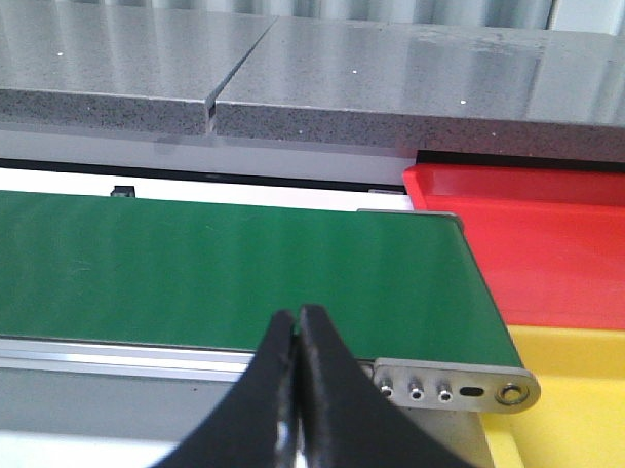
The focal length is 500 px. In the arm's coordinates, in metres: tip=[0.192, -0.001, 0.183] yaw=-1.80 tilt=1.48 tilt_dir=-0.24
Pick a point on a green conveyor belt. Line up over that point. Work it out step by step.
Green conveyor belt: at (128, 270)
Going straight down, the gripper lands: below the picture
Offset right in the picture ≈ -0.098 m
Offset up in the picture ≈ 0.167 m
Picture right, in the arm's axes = (cos(yaw), sin(yaw)) = (cos(-1.80), sin(-1.80)) = (-0.227, -0.974)
Picture up, in the arm's axes = (-sin(yaw), cos(yaw)) = (0.974, -0.227)
Move = offset right × picture right + offset up × picture up = -0.098 × (-0.227, -0.974) + 0.167 × (0.974, -0.227) = (0.185, 0.058) m
Goal = tip + move = (0.192, -0.001) + (0.185, 0.058) = (0.377, 0.057) m
Distance to move = √(0.185² + 0.058²) = 0.194 m
Lined up before moving (within 0.02 m)? 0.194 ≥ 0.02, so no
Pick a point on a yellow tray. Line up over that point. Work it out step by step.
Yellow tray: at (574, 429)
Going straight down, the gripper lands: below the picture
Offset right in the picture ≈ 0.171 m
Offset up in the picture ≈ 0.123 m
Picture right, in the arm's axes = (cos(yaw), sin(yaw)) = (cos(-1.80), sin(-1.80)) = (-0.227, -0.974)
Picture up, in the arm's axes = (-sin(yaw), cos(yaw)) = (0.974, -0.227)
Move = offset right × picture right + offset up × picture up = 0.171 × (-0.227, -0.974) + 0.123 × (0.974, -0.227) = (0.081, -0.194) m
Goal = tip + move = (0.192, -0.001) + (0.081, -0.194) = (0.273, -0.195) m
Distance to move = √(0.081² + (-0.194)²) = 0.210 m
Lined up before moving (within 0.02 m)? 0.210 ≥ 0.02, so no
